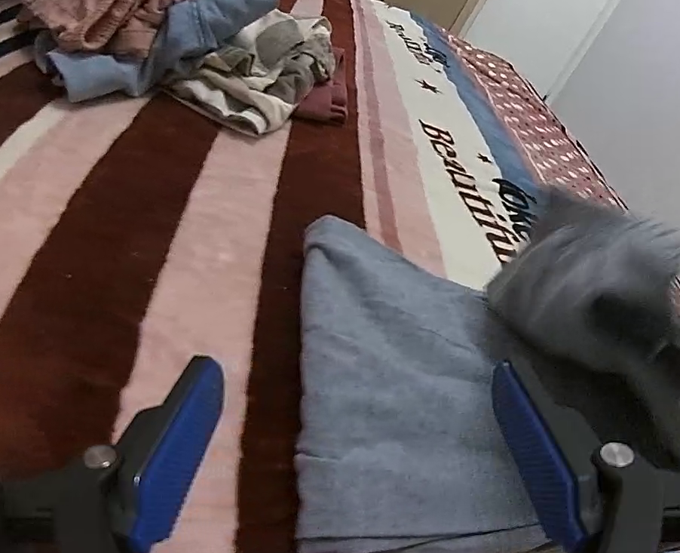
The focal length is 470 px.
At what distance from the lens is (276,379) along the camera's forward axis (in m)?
0.239

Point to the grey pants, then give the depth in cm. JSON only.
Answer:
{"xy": [399, 380], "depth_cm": 23.5}

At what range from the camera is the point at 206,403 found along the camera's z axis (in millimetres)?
105

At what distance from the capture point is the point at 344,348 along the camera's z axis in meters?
0.234

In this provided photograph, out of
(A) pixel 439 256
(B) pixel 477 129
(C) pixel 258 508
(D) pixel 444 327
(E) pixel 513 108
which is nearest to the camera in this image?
(C) pixel 258 508

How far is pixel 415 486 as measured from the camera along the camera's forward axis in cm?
20.6

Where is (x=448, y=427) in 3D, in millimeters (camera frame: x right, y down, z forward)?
(58, 83, 237)

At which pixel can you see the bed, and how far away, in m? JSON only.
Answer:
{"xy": [59, 260], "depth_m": 0.225}

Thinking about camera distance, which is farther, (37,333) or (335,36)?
(335,36)

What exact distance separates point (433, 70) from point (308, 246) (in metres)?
0.713

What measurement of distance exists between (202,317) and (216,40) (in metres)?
0.266

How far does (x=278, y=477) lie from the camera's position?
0.204 metres

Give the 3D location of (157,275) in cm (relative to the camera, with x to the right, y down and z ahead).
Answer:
(-10.5, 0.1, 25.0)

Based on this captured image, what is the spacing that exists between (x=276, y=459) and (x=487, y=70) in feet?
3.666

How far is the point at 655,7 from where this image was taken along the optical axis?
6.326ft

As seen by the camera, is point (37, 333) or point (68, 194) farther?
point (68, 194)

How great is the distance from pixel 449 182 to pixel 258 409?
14.36 inches

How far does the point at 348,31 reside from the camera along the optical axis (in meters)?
0.808

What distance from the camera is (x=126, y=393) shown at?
7.80 inches
